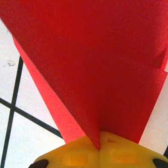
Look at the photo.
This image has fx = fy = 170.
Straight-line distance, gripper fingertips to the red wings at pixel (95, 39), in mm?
55 mm
